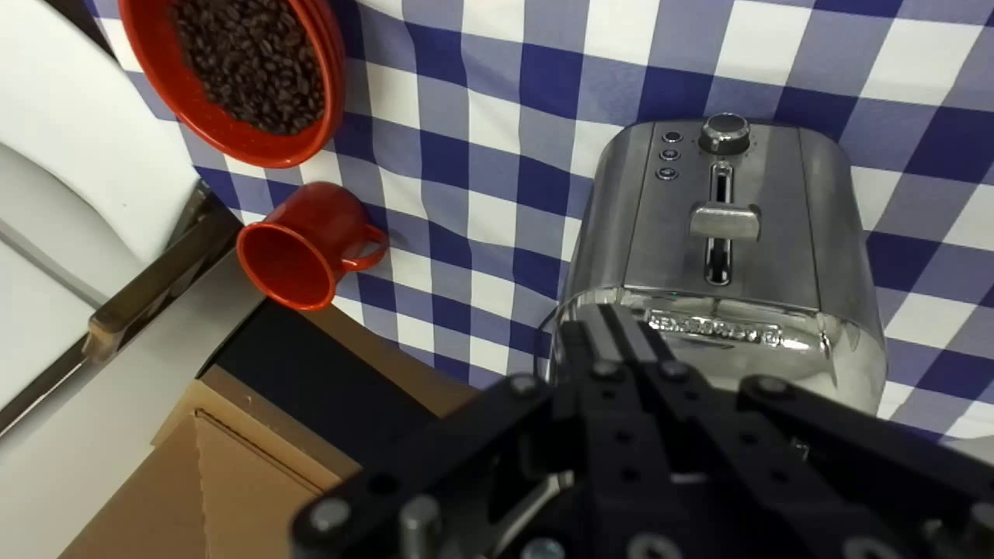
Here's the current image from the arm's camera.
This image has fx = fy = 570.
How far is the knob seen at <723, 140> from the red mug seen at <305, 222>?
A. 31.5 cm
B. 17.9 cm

A

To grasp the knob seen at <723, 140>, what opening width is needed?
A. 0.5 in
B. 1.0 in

B

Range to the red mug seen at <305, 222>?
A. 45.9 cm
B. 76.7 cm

A

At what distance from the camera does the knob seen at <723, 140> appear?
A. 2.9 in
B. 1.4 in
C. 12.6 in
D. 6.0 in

C

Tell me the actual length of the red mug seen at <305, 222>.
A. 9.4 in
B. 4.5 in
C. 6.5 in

B

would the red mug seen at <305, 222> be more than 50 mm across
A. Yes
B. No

A

